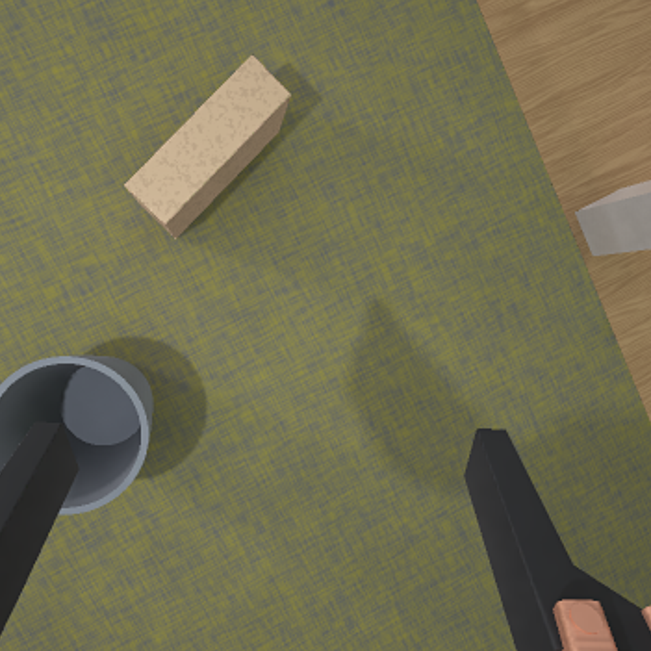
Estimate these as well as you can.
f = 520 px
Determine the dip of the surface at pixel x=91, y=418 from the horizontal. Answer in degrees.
0

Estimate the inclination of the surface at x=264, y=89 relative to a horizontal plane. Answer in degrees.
0

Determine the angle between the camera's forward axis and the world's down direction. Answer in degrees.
12

